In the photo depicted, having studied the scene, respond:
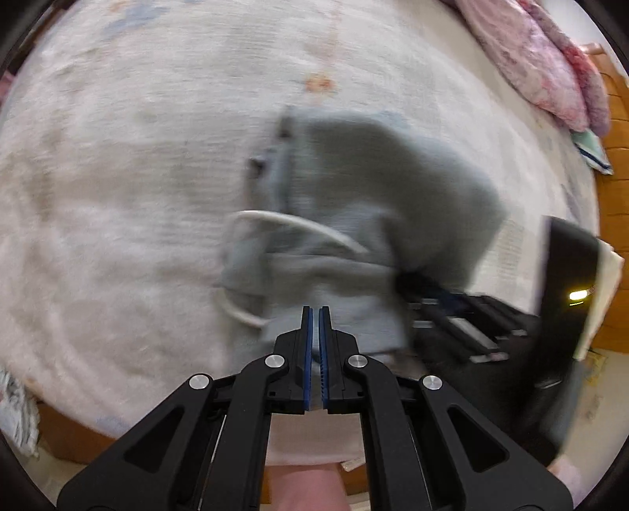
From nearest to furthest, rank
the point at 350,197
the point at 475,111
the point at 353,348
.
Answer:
the point at 353,348
the point at 350,197
the point at 475,111

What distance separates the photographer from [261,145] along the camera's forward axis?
0.231 m

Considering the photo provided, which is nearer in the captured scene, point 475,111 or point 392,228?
point 392,228

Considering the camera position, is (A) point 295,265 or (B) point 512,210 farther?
(B) point 512,210

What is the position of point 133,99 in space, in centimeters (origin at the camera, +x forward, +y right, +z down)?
(19.8, -22.6, -20.6)

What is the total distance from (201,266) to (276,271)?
0.076 meters

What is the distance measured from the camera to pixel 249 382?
68mm

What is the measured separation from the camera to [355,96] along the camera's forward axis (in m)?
0.261

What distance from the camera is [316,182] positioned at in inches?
7.38

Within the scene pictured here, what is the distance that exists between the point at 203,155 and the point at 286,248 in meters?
0.136

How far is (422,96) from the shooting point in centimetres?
28.4

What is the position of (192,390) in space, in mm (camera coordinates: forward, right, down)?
(62, -37, 41)

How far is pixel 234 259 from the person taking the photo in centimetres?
20.6

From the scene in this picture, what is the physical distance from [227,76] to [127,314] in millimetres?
294

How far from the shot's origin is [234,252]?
0.681ft

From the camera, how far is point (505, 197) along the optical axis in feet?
1.043

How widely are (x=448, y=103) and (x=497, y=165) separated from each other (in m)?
0.139
